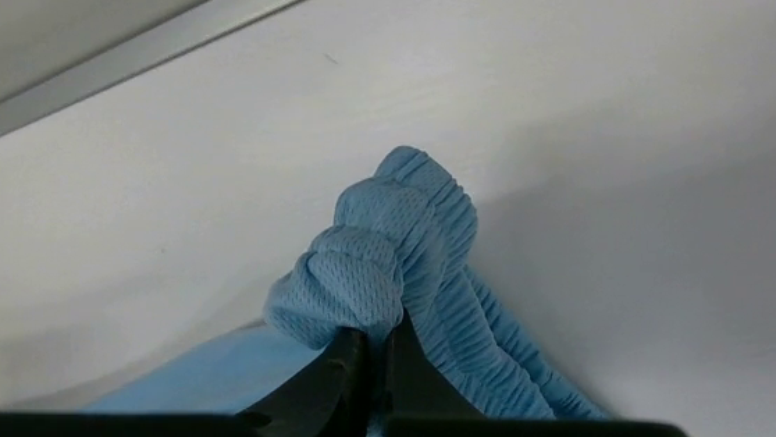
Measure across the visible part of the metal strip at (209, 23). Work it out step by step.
Actual span ≈ 2.1 cm
Endpoints: (201, 4), (216, 39)
Apparent span = √((216 - 201)² + (39 - 4)²) = 38 px
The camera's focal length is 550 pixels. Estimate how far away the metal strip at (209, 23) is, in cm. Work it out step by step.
Distance = focal length · actual span / apparent span = 550 · 2.1 / 38 = 30.4 cm
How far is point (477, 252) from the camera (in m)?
0.254
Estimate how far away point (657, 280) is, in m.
0.227
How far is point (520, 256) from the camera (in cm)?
24.7
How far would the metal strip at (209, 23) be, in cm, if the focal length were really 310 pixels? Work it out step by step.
Distance = focal length · actual span / apparent span = 310 · 2.1 / 38 = 17.1 cm
